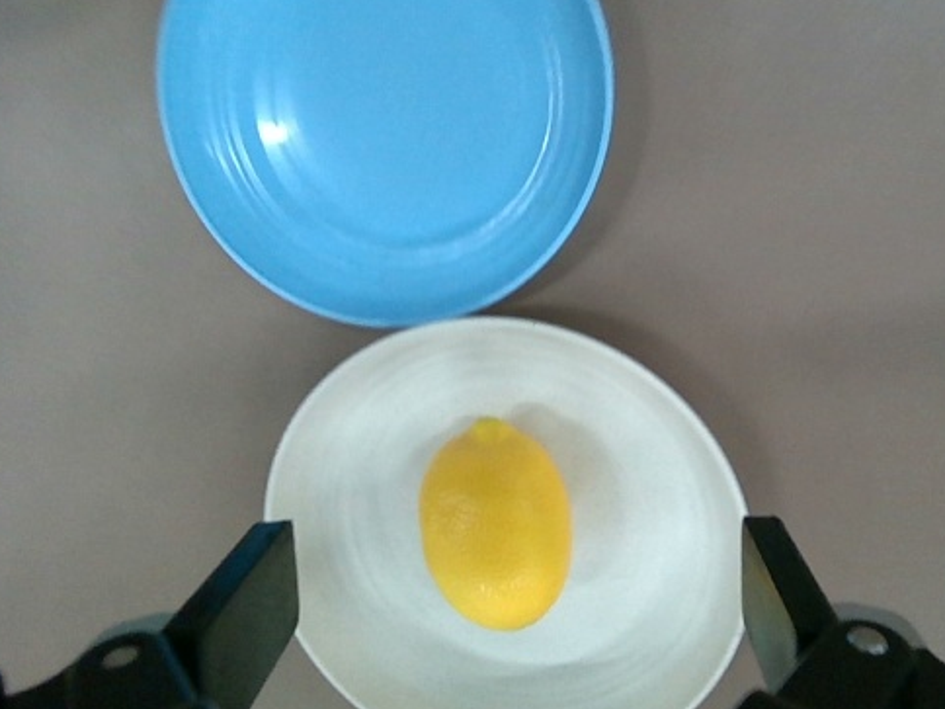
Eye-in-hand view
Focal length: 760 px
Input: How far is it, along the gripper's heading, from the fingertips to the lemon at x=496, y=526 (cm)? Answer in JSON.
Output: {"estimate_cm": 12.6}
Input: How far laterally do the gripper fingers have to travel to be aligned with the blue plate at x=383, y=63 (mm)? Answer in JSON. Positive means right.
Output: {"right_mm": -69}
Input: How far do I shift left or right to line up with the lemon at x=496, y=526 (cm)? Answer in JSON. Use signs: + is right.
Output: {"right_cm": -1.6}
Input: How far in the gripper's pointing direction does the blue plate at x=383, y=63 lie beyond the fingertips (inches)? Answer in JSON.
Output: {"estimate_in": 7.2}
